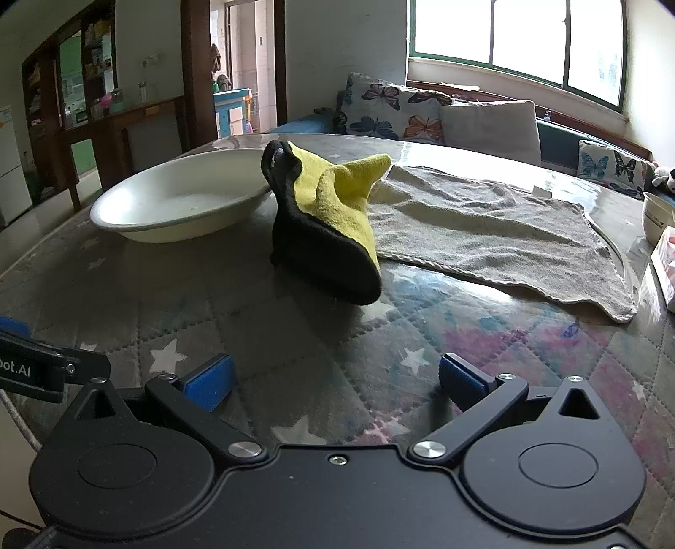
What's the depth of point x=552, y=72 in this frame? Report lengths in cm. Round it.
175

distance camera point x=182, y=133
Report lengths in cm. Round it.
208

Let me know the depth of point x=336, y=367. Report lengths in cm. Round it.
16

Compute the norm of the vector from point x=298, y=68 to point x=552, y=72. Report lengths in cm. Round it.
207

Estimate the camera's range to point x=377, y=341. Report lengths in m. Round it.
0.18

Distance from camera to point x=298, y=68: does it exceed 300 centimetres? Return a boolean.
False

